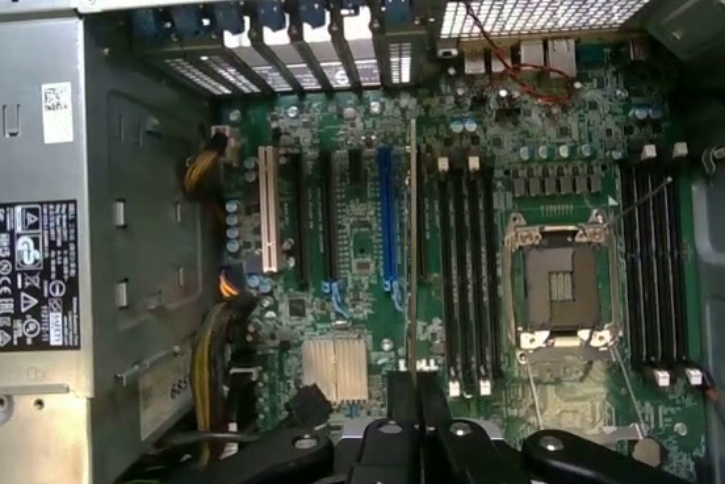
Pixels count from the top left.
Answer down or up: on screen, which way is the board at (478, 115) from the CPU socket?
Up
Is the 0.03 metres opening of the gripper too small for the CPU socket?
Yes
